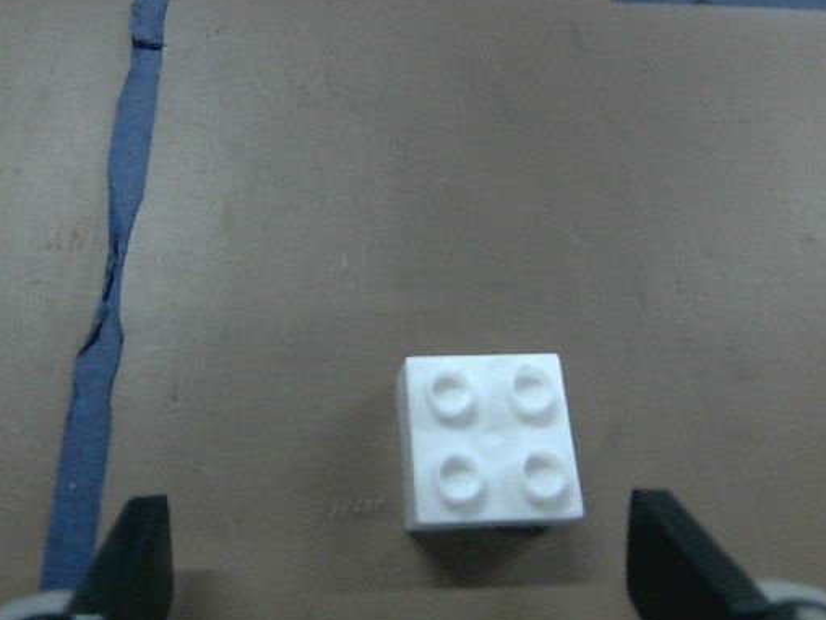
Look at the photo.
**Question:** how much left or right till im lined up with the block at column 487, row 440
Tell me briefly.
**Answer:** From here, 0.6 inches to the right.

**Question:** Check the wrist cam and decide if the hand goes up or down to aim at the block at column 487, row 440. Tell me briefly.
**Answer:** Shift up.

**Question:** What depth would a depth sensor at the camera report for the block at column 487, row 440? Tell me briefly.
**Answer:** 5.7 inches from the camera.

